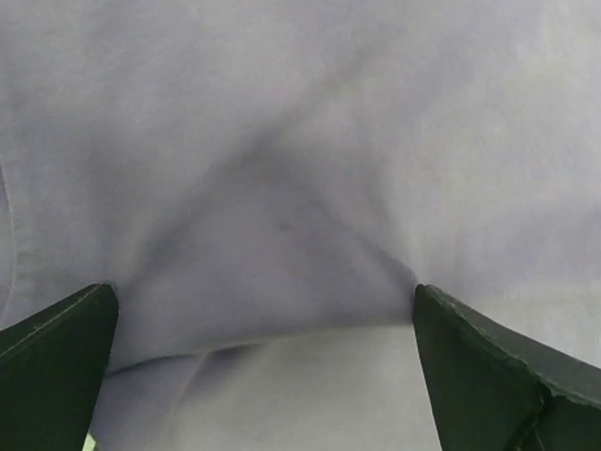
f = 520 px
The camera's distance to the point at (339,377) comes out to 17.3 cm.
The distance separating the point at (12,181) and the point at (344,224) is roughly 9.4 cm.
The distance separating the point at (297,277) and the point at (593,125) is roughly 10.6 cm.
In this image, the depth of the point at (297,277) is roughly 15.7 cm.
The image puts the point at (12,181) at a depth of 13.8 cm.
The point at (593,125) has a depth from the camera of 16.3 cm.
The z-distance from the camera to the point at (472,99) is 15.4 cm.
